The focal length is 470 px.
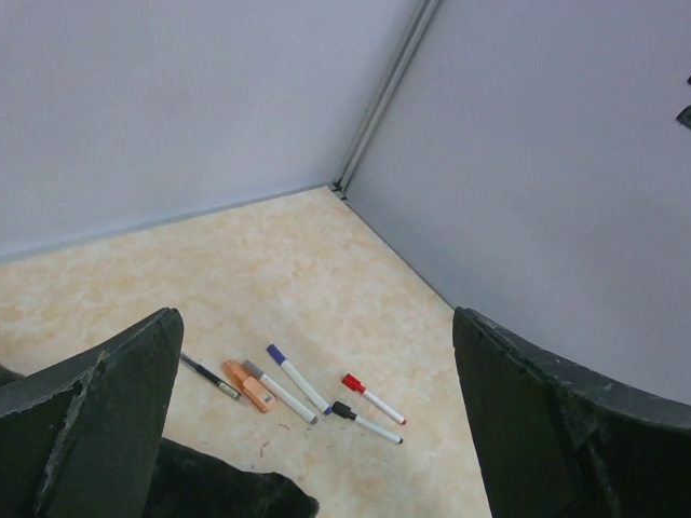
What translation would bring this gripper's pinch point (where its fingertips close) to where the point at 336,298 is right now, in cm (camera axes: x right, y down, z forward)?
(-0.8, 4.6, 63.3)

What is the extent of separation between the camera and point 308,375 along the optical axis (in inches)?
25.65

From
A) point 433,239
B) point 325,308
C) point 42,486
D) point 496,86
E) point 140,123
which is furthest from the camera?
point 433,239

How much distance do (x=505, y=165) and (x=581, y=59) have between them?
19.3 cm

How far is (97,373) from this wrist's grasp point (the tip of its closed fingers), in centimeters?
7.2

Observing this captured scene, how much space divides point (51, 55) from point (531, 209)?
73.6cm

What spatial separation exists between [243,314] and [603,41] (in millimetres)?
653

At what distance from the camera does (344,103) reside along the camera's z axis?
0.895 metres

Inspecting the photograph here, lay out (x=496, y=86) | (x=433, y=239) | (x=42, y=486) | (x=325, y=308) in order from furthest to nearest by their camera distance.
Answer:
1. (x=433, y=239)
2. (x=496, y=86)
3. (x=325, y=308)
4. (x=42, y=486)

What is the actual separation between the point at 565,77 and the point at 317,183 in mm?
503

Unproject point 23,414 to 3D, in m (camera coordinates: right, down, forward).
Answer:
(-0.049, 0.023, 0.067)

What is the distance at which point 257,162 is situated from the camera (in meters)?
0.837

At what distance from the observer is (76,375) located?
87 millimetres

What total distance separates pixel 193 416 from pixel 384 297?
15.80 inches

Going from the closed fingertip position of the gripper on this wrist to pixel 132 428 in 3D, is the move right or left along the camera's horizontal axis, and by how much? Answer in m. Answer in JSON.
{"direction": "left", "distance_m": 0.040}

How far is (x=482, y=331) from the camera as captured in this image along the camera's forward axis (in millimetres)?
125

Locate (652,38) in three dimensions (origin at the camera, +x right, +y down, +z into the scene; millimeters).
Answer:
(414, -299, 652)

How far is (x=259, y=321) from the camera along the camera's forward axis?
0.685m

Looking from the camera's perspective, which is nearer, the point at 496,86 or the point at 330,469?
the point at 330,469

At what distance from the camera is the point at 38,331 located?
536mm

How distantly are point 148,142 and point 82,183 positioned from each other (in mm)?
106

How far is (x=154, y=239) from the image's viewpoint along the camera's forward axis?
0.712 metres

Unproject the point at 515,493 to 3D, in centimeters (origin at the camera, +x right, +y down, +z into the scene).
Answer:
(3.7, 5.2, 10.4)

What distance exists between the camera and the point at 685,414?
0.233 feet

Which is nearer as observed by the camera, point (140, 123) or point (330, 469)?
point (330, 469)

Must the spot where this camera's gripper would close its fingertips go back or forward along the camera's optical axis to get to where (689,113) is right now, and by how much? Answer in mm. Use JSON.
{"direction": "forward", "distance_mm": 200}
